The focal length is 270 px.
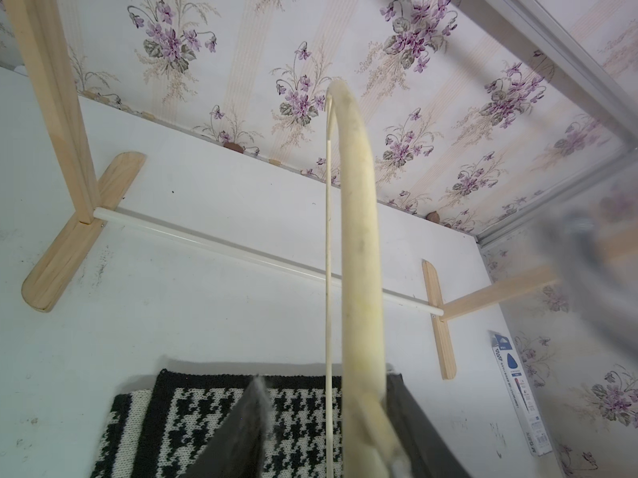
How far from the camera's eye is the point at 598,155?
0.584m

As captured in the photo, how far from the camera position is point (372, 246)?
0.079 meters

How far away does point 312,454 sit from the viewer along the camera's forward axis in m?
0.318

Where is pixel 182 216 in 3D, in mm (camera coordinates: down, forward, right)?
(-32, 407, -202)

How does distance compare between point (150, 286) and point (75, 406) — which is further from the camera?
point (150, 286)

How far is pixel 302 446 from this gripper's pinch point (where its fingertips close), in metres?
0.285

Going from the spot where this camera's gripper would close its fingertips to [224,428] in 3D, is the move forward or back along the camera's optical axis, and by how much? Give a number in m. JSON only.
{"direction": "back", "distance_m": 0.025}

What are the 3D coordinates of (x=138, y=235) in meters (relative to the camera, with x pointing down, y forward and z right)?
(-0.005, 0.367, -0.240)

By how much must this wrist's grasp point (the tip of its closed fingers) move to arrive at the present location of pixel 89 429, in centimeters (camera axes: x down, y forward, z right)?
(12.2, 17.0, -22.3)

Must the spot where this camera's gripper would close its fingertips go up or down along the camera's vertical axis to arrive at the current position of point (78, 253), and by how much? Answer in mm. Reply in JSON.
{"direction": "up", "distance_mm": 34}

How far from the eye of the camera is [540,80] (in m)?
0.460

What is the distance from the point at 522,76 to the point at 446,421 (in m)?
0.570

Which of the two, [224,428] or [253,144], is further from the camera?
[253,144]

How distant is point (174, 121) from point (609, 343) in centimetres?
96.9

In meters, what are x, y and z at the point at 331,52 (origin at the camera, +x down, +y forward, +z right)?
(-0.277, 0.422, 0.020)

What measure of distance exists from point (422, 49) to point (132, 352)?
561 millimetres

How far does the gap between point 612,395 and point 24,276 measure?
0.979 m

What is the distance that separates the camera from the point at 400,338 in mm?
481

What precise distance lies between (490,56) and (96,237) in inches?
24.80

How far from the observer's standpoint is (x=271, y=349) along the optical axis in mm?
374

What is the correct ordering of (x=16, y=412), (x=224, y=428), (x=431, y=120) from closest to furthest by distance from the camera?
(x=224, y=428) → (x=16, y=412) → (x=431, y=120)

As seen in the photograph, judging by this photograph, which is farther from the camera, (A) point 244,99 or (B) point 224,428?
(A) point 244,99

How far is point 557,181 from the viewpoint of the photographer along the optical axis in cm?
64.7

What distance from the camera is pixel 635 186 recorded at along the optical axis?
0.554 meters

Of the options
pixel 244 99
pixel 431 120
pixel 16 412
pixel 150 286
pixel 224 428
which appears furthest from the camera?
pixel 431 120

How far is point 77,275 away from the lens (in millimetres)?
318

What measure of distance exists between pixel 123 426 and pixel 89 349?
0.088 meters
